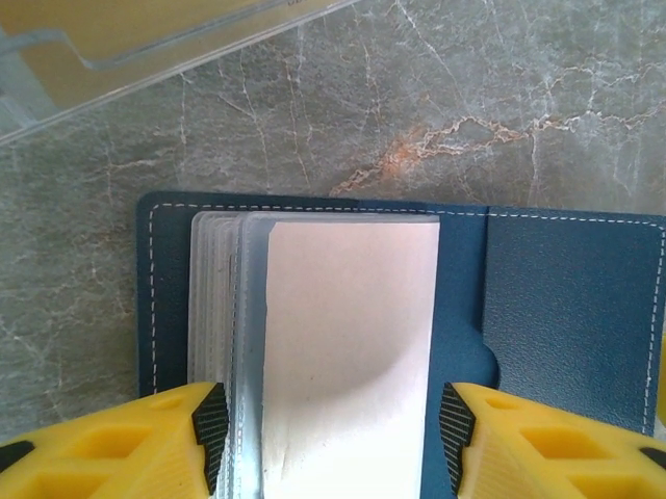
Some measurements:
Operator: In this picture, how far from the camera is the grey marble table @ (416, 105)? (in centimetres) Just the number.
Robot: 12.5
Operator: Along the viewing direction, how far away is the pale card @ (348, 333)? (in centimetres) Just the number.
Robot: 9.7
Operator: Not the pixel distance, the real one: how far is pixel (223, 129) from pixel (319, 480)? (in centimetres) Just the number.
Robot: 9.0
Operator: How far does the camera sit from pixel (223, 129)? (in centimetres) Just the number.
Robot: 10.0
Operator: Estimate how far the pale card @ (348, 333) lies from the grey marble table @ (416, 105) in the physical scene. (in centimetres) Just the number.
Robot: 7.3
